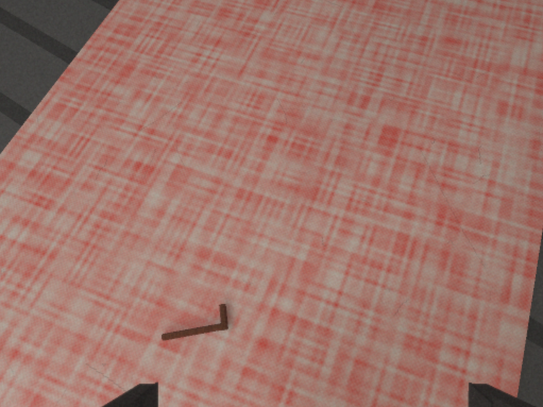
Tell me how far into the scene the hex key at pixel (202,328) sits, measured from the camera.
19.8cm
how much behind the surface at (393,159) is the surface at (22,78)
5.7cm
Need depth of the surface at (134,125) from the camera.
26.1cm
How far is the surface at (456,327) from me, looking through this camera?
18.9cm
